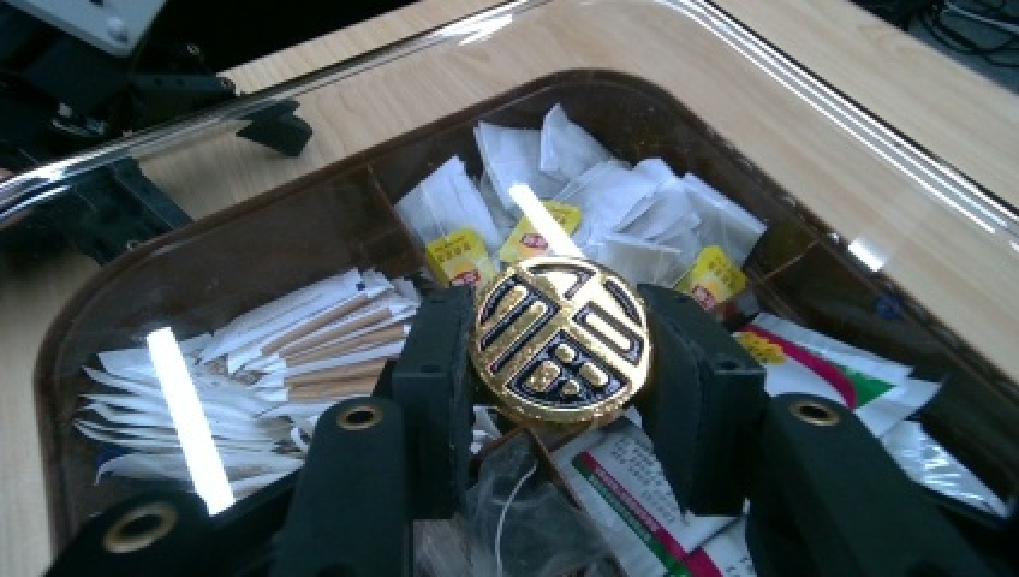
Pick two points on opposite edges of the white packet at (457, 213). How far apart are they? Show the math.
Real size ≈ 3.2 cm
Opposite edges: (417, 237), (482, 199)
Apparent size = sqrt((482 - 417)^2 + (237 - 199)^2) = 75 px
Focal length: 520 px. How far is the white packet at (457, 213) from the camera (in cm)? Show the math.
Depth = focal length * real size / apparent size = 520 * 3.2 / 75 = 22.2 cm
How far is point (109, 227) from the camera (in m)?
0.20
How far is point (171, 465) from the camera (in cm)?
16.2
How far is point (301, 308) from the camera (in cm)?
20.5
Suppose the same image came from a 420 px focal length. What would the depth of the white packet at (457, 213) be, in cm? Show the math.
Depth = focal length * real size / apparent size = 420 * 3.2 / 75 = 17.9 cm
